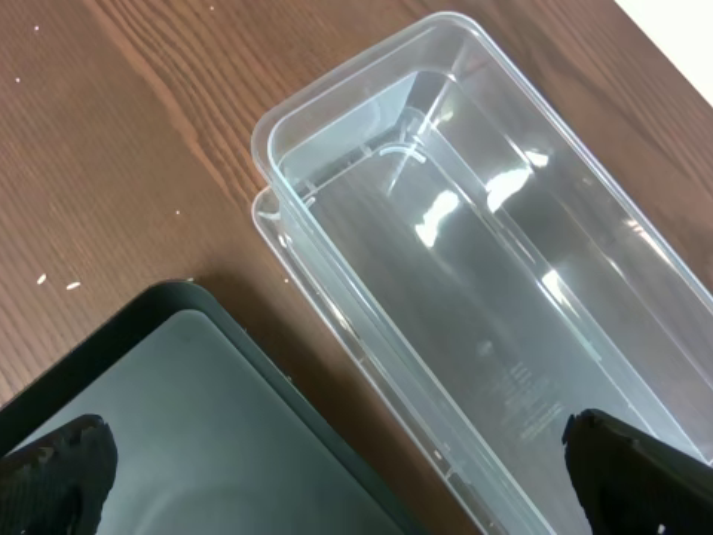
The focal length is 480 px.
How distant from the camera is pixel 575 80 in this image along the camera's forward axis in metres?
0.37

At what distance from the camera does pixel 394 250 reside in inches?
12.35

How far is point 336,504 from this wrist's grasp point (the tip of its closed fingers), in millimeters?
203

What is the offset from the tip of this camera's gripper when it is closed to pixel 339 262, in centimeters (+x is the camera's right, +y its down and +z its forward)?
(-0.2, -3.6, 10.8)

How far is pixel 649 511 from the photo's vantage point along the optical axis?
75 millimetres

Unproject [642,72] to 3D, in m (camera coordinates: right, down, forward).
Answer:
(0.224, -0.154, 0.386)

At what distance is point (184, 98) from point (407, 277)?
190 millimetres

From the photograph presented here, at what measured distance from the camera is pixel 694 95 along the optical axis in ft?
1.27

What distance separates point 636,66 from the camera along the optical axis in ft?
1.27

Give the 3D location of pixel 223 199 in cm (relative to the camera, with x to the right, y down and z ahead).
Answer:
(-8.5, -4.3, 30.6)

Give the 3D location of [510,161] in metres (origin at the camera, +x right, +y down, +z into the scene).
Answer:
(0.107, -0.074, 0.341)

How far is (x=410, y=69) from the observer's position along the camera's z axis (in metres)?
0.27

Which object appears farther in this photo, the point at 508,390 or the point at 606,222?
the point at 606,222

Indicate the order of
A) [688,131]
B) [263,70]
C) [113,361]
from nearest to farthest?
[113,361], [263,70], [688,131]

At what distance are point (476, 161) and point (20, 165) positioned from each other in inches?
11.63

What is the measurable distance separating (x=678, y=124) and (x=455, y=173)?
0.633ft

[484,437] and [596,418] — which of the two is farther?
[484,437]

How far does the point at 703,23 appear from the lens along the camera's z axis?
1.179 ft

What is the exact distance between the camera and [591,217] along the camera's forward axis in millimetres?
339

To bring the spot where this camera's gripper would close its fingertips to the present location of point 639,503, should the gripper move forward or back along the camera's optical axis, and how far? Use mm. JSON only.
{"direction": "back", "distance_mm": 18}

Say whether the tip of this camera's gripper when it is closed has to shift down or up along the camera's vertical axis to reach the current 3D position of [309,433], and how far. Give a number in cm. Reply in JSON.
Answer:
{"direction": "down", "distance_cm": 6.2}

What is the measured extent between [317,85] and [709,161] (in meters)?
0.33

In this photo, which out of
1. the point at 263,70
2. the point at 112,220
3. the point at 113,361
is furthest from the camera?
the point at 263,70

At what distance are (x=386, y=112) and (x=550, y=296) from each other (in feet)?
0.52

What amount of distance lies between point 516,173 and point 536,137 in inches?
1.07

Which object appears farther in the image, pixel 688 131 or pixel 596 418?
pixel 688 131

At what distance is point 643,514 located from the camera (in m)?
0.08
